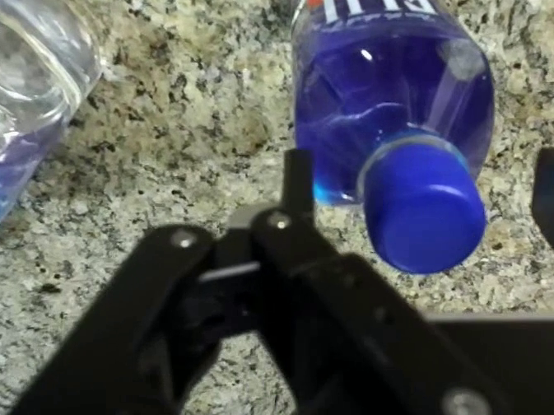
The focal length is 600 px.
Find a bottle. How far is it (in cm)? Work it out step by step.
Position in the image: (392, 64)
Opposite edges: (295, 111), (492, 111)
Span in the image = 492 - 295 = 197 px
True span: about 6.2 cm
Distance = focal length * true span / span in the image = 600 * 6.2 / 197 = 18.9 cm
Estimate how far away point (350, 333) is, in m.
0.085
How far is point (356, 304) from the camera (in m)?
0.091
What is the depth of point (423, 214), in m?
0.147
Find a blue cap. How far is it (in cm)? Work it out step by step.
Position in the image: (425, 210)
Opposite edges: (396, 148), (446, 268)
Span in the image = sqrt((446 - 396)^2 + (268 - 148)^2) = 130 px
True span: about 3.3 cm
Distance = focal length * true span / span in the image = 600 * 3.3 / 130 = 15.2 cm
